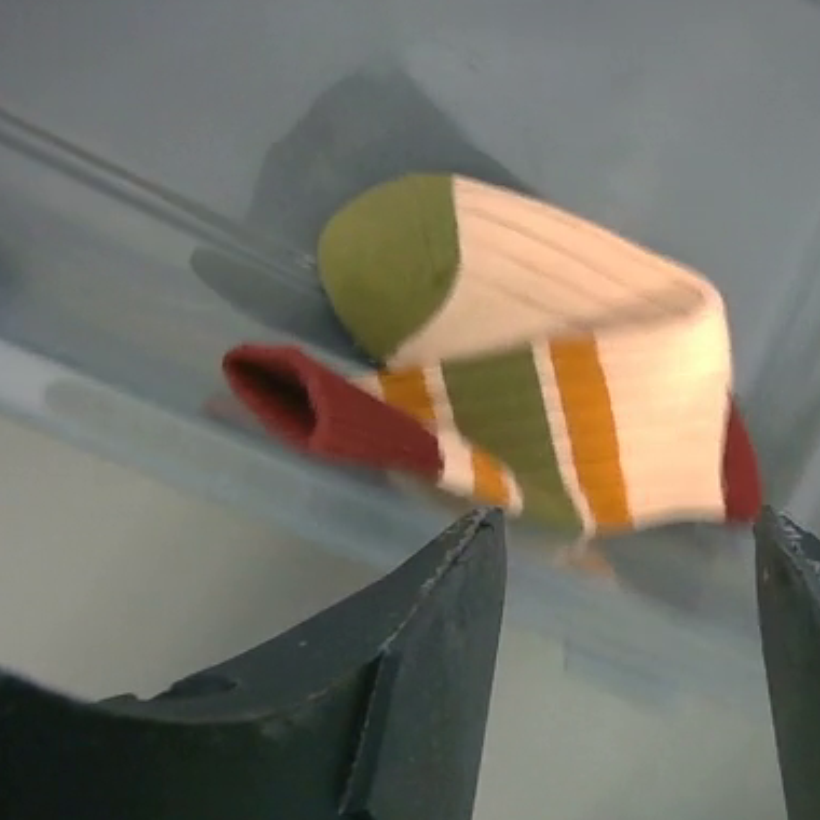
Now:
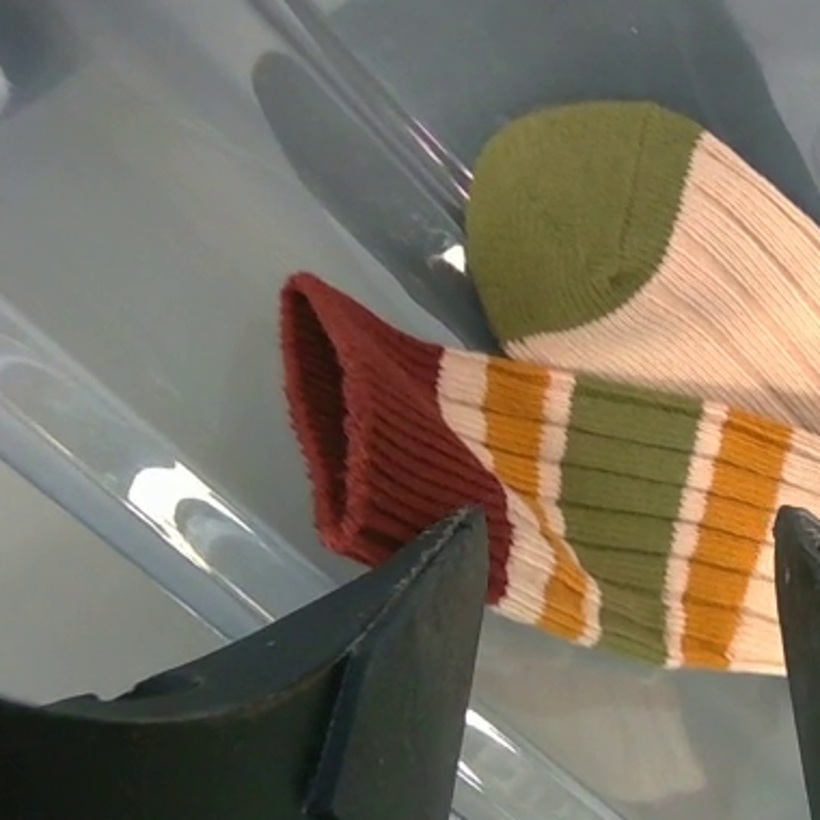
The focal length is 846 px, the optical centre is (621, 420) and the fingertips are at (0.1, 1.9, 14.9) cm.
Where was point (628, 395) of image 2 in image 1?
[481, 361]
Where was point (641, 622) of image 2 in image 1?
[556, 508]
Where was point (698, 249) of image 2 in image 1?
[481, 246]
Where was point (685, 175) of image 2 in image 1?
[453, 206]
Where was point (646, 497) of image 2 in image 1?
[523, 427]
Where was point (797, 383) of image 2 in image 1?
[584, 308]
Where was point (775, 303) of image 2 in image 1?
[546, 263]
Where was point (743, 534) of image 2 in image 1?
[598, 427]
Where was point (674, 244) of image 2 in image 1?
[464, 248]
